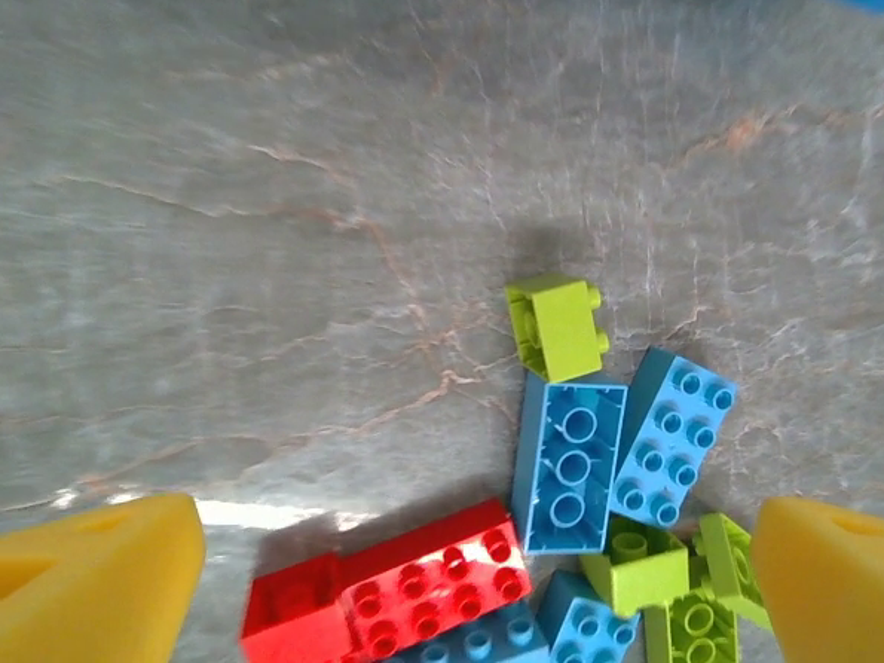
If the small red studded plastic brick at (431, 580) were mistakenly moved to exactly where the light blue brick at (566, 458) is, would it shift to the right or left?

right

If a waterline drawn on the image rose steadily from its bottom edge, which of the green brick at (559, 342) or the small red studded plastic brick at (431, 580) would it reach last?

the green brick

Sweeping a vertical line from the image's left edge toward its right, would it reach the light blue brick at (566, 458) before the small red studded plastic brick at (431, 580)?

no

